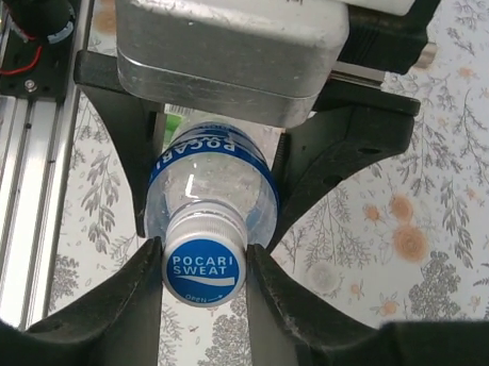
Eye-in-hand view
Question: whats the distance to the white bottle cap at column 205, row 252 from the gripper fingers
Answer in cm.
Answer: Close to 1.2 cm.

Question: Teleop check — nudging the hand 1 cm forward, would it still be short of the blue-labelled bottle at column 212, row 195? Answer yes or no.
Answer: Yes

